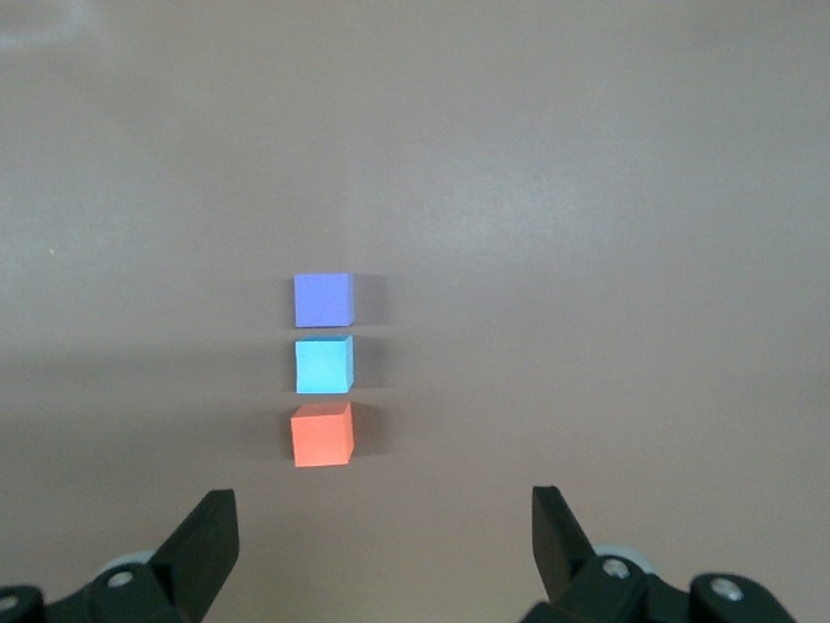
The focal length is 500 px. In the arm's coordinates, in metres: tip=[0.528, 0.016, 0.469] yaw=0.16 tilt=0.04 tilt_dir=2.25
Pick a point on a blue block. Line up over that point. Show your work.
Blue block: at (324, 356)
Where the gripper would land: (413, 331)
Offset right in the picture ≈ -0.103 m
Offset up in the picture ≈ -0.023 m
Picture right, in the arm's axes = (cos(yaw), sin(yaw)) = (cos(0.16), sin(0.16)) = (0.987, 0.159)
Picture up, in the arm's axes = (-sin(yaw), cos(yaw)) = (-0.159, 0.987)
Move = offset right × picture right + offset up × picture up = -0.103 × (0.987, 0.159) + (-0.023) × (-0.159, 0.987) = (-0.098, -0.039) m
Target = tip + move = (0.528, 0.016) + (-0.098, -0.039) = (0.430, -0.023) m
Distance to move = √((-0.098)² + (-0.039)²) = 0.105 m
Lined up already (within 0.02 m)? 0.105 ≥ 0.02, so no
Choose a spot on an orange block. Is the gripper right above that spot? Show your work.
Orange block: at (320, 425)
Where the gripper would land: (413, 331)
Offset right in the picture ≈ -0.109 m
Offset up in the picture ≈ -0.103 m
Picture right, in the arm's axes = (cos(yaw), sin(yaw)) = (cos(0.16), sin(0.16)) = (0.987, 0.159)
Picture up, in the arm's axes = (-sin(yaw), cos(yaw)) = (-0.159, 0.987)
Move = offset right × picture right + offset up × picture up = -0.109 × (0.987, 0.159) + (-0.103) × (-0.159, 0.987) = (-0.091, -0.119) m
Target = tip + move = (0.528, 0.016) + (-0.091, -0.119) = (0.437, -0.103) m
Distance to move = √((-0.091)² + (-0.119)²) = 0.150 m
Lined up (within 0.02 m)? 0.150 ≥ 0.02, so no
